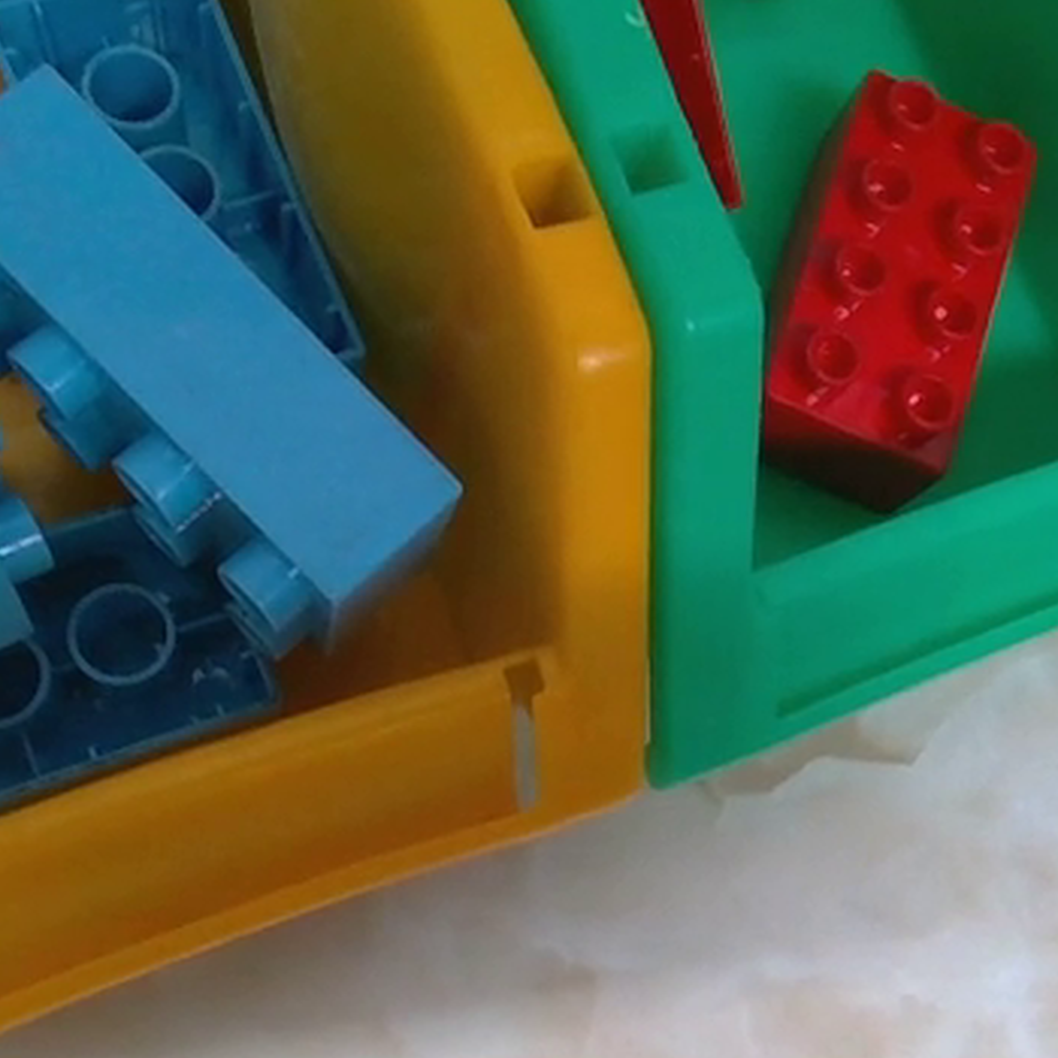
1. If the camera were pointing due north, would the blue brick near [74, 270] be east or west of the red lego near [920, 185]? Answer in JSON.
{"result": "west"}
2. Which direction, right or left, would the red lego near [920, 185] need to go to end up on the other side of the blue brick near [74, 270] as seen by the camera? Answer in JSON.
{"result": "left"}
